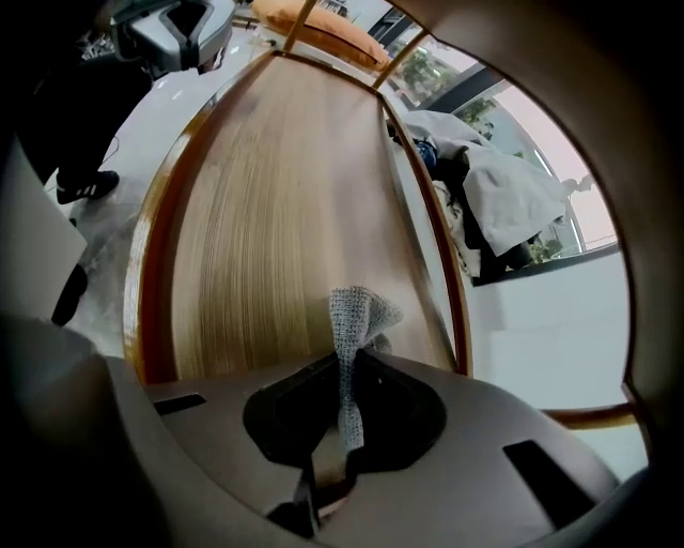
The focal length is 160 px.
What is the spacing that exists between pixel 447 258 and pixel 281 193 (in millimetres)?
210

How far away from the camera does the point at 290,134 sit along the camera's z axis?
5.50 inches

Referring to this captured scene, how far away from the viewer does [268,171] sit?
4.63 inches

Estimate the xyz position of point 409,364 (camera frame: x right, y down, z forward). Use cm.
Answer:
(3.4, 5.0, 7.8)

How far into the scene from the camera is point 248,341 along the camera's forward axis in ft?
0.28

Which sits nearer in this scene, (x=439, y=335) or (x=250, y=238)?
(x=250, y=238)

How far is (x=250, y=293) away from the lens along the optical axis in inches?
3.65

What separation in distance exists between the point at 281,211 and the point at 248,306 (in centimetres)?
7.4

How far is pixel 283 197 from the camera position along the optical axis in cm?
12.0

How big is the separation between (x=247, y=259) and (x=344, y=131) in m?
0.23

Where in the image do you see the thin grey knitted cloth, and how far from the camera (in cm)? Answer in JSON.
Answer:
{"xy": [353, 317], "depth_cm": 10.0}

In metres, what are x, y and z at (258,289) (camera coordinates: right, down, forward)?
(-0.058, 0.011, 0.096)

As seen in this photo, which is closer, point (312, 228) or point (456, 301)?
point (312, 228)

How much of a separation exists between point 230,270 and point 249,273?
0.49 inches

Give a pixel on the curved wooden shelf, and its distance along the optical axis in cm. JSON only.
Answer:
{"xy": [267, 214], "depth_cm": 11.0}

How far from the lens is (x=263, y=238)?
0.10 metres

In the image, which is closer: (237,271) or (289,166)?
(237,271)

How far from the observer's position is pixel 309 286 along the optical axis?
11.4cm

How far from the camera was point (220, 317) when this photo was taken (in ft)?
0.26
